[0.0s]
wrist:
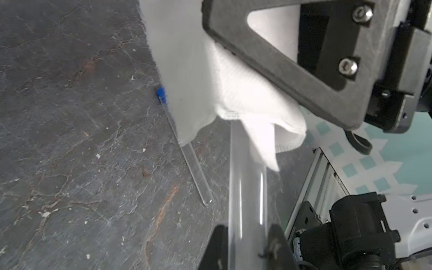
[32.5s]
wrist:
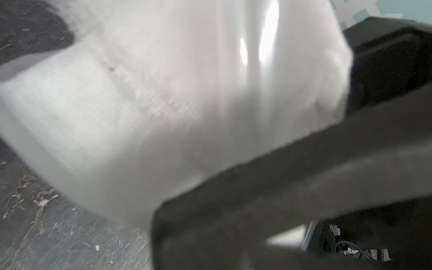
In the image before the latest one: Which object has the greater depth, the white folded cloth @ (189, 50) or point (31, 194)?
Point (31, 194).

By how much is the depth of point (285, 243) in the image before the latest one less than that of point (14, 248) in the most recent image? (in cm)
10.5 centimeters.

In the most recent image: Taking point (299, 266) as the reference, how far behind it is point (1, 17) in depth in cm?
Roughly 15.5 centimeters.

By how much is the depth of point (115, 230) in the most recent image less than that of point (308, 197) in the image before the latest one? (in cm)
32.8 centimeters.

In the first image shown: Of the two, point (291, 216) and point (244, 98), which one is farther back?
Point (291, 216).

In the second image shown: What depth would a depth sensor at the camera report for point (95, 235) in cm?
Roughly 22.1 centimeters.

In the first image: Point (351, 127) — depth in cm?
Roughly 10.6 centimeters.

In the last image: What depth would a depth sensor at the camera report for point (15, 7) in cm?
Roughly 21.8 centimeters.

